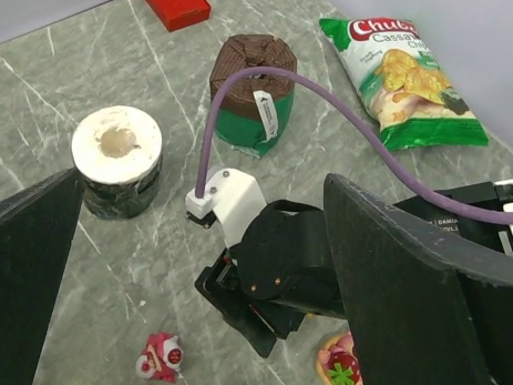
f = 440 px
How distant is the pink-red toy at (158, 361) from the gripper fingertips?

About 337 mm

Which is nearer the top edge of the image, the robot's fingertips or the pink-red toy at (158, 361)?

The robot's fingertips

